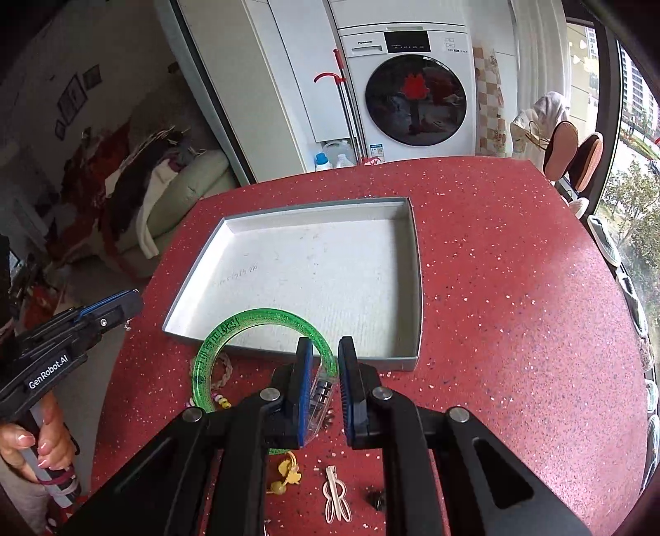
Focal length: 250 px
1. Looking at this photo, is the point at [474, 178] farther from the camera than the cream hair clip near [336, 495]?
yep
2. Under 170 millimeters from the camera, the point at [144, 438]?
nope
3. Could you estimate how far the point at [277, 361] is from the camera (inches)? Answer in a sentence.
The estimated depth of the point at [277, 361] from the camera is 9.6 inches.
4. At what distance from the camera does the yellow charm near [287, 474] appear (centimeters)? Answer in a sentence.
The range from the camera to the yellow charm near [287, 474] is 16.7 centimeters.
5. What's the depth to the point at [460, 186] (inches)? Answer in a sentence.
The camera sees the point at [460, 186] at a depth of 13.6 inches.
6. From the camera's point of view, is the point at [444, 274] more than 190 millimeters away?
yep
